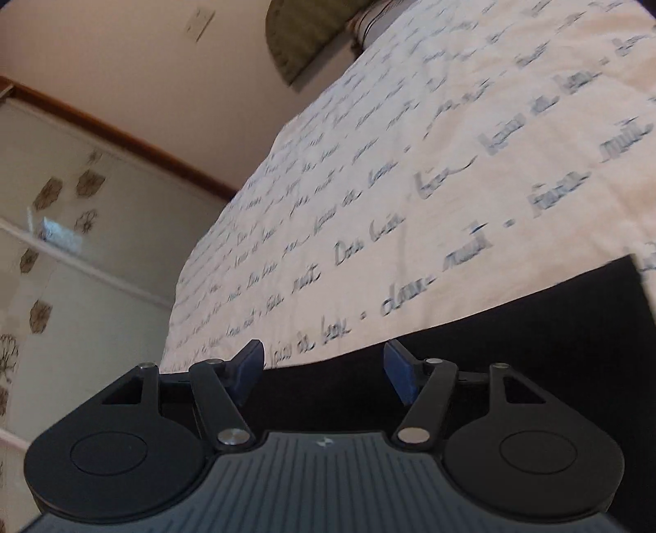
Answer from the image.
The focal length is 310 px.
<question>Tell me the distance between the camera and pixel x=348, y=15. Report lengths in cm. Digits only.</question>
<answer>86.8</answer>
<question>Could you estimate how far the olive woven headboard located at x=303, y=37 is from the camera? Report lengths in cm. Digits only.</question>
<answer>95.3</answer>
<question>Looking at this photo, what's the depth of pixel x=205, y=328? Report lengths in cm. Digits only.</question>
<answer>53.9</answer>
<question>Checking: how far is the olive woven headboard located at x=303, y=37 from pixel x=95, y=111? Report lengths in cm. Digits only.</question>
<answer>120.6</answer>
<question>please estimate depth for the pants located at x=512, y=340
Report lengths in cm. Digits only.</question>
<answer>13.1</answer>
<question>is pixel x=237, y=73 further away than 50 cm from cam</question>
<answer>yes</answer>
<question>How far away from the viewer does pixel x=474, y=335 sit? Report lengths in cm. Digits only.</question>
<answer>14.9</answer>
<question>What's the distance to pixel x=95, y=111 from the camera position? Report lengths in cm. Digits only.</question>
<answer>115.7</answer>
